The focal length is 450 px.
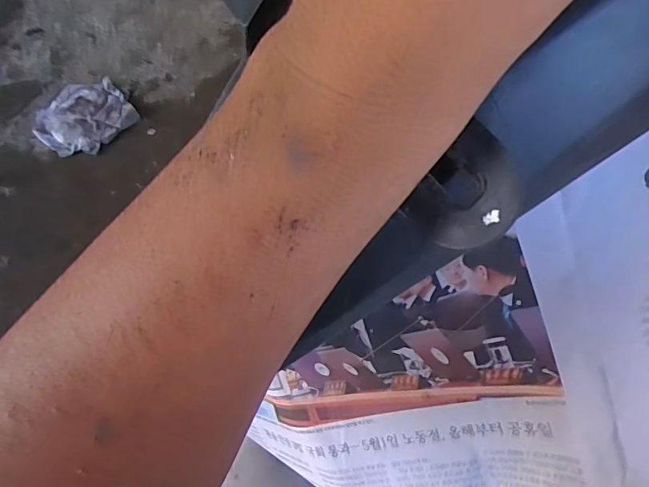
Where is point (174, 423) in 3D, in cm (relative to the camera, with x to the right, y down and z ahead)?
(-3.7, 4.4, 11.0)

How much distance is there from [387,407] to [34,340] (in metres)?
0.221

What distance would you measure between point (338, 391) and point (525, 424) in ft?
0.366

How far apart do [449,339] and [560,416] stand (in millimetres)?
69

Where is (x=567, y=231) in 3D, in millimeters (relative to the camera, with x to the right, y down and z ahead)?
(116, -6, 213)

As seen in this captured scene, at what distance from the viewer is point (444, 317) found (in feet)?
0.824

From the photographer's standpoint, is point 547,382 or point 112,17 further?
point 112,17

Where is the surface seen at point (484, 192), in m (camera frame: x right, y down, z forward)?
(0.041, -0.013, 0.115)

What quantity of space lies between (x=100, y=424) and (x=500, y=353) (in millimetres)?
208

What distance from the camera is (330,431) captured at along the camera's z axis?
298 mm

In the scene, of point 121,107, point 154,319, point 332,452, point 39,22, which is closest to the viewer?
point 154,319

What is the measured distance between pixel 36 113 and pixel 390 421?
107.4cm

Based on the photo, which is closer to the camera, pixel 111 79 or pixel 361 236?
pixel 361 236

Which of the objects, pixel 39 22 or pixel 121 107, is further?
pixel 39 22

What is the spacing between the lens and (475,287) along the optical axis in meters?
0.239

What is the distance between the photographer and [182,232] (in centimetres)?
10.0

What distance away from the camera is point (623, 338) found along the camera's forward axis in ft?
0.706

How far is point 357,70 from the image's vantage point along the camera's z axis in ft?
0.294

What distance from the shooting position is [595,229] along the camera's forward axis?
20.9cm

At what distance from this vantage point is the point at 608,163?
19.7cm

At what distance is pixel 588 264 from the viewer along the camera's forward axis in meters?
0.216

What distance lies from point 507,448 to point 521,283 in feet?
0.344

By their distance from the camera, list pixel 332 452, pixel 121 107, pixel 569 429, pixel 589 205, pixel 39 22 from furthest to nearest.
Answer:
pixel 39 22 > pixel 121 107 > pixel 332 452 > pixel 569 429 > pixel 589 205
